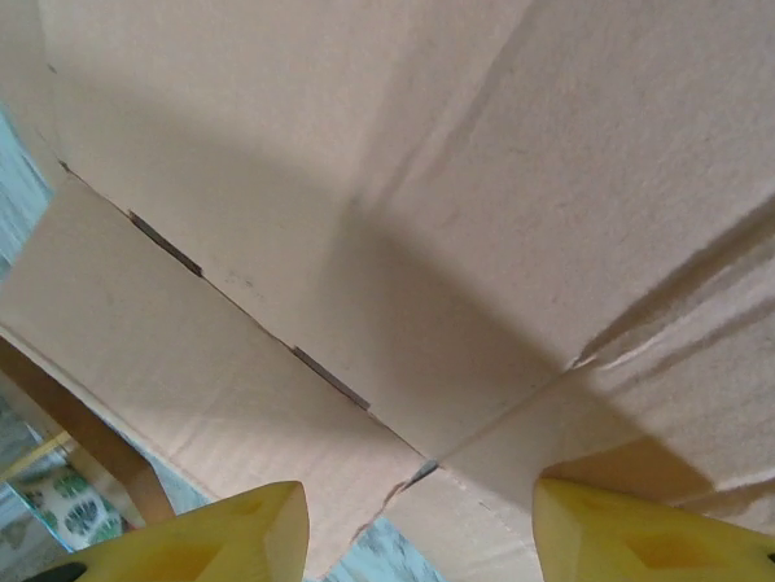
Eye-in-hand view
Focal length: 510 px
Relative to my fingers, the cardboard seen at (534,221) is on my right.
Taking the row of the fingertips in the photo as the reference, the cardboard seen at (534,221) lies above it.
